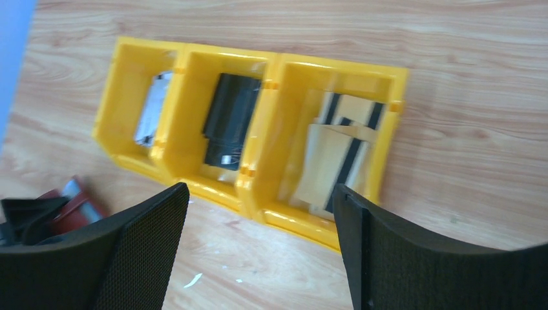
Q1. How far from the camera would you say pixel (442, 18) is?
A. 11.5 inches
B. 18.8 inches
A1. A

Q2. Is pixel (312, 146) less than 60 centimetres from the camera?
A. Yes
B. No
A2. A

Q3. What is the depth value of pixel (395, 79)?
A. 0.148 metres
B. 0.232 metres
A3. B

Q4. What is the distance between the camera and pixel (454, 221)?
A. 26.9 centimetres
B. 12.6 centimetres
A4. A

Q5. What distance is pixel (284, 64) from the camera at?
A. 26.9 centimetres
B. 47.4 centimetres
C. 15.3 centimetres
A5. A

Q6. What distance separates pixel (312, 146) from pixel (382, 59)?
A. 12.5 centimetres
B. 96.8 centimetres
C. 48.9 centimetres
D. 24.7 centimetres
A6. A

